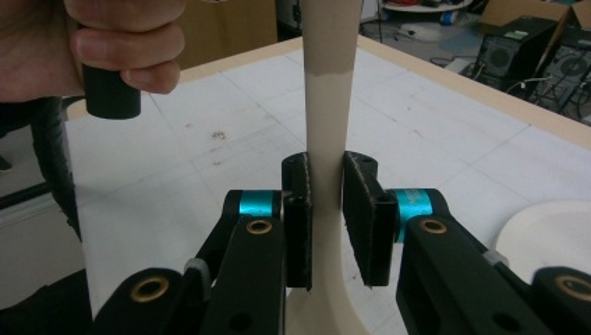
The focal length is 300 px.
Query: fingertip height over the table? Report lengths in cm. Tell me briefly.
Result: I'd estimate 14.8 centimetres.
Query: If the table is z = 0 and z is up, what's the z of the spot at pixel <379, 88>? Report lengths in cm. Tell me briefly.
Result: It's 0.0 centimetres up.
